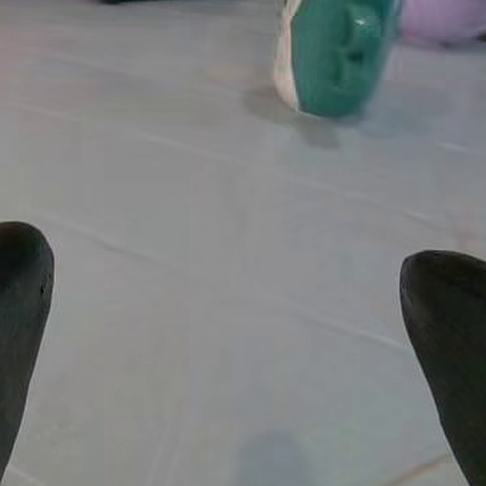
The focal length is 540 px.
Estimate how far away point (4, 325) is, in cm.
7.5
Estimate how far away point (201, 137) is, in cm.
35.8
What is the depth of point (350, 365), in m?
0.204
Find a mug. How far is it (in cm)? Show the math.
Position in the image: (337, 39)
Opposite edges: (281, 30), (388, 50)
Size in pixels = sqrt((388 - 281)^2 + (50 - 30)^2) = 109 px
Real size ≈ 7.4 cm
Distance from the camera = focal length * real size / size in pixels = 540 * 7.4 / 109 = 36.7 cm
